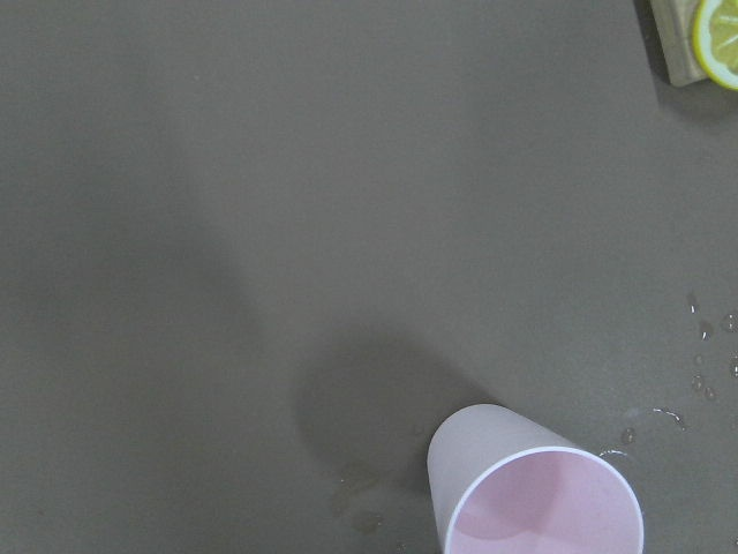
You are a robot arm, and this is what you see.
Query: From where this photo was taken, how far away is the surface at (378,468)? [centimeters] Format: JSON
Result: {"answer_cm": 27.6}
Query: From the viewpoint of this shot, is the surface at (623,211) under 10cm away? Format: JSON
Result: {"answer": false}
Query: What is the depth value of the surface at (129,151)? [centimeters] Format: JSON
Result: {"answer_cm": 24.9}
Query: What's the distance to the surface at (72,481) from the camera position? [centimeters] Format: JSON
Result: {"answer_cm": 26.1}
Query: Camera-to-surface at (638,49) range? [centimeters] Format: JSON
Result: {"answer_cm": 26.9}
